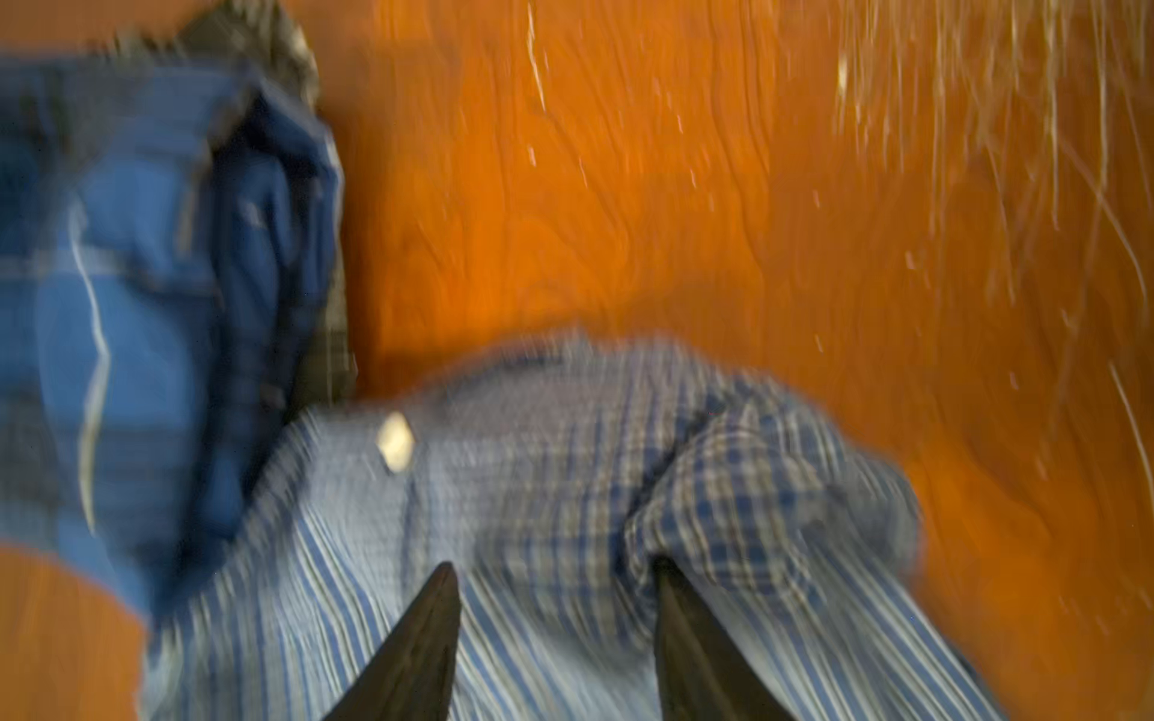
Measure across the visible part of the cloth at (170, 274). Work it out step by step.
Real span ≈ 17.7 cm
Edge pixels: (170, 66), (170, 601)
Apparent span = 601 − 66 = 535 px
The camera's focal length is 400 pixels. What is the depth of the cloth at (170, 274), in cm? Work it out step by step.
Distance from the camera = focal length × real span / apparent span = 400 × 17.7 / 535 = 13.2 cm
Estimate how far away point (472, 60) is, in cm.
20.5
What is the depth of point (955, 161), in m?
0.161
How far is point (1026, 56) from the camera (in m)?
0.159
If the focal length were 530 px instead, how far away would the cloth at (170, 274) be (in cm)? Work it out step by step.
Distance from the camera = focal length × real span / apparent span = 530 × 17.7 / 535 = 17.5 cm
